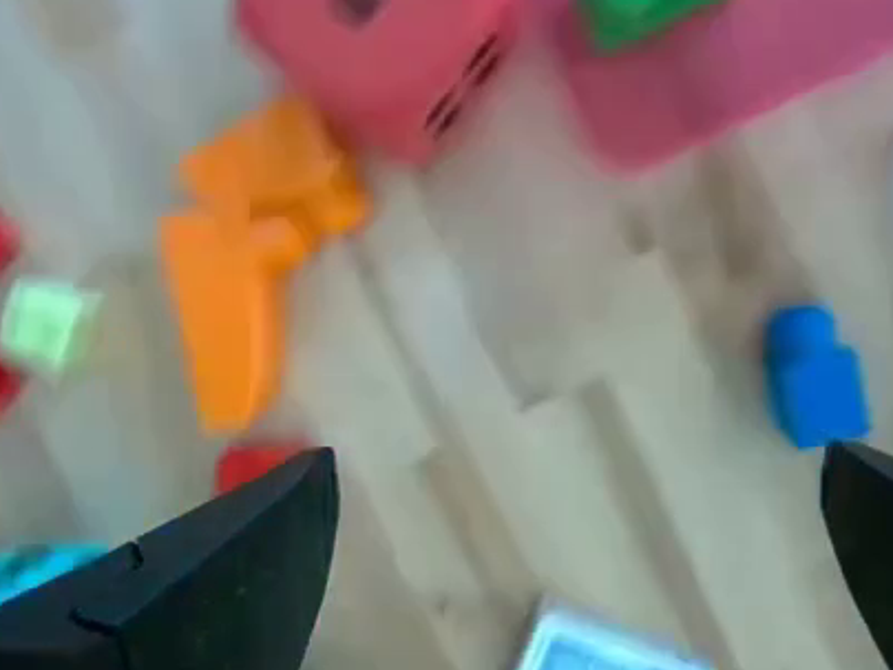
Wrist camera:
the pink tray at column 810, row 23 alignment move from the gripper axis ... right by 0.112m; up by 0.087m
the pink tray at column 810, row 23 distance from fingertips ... 0.290m
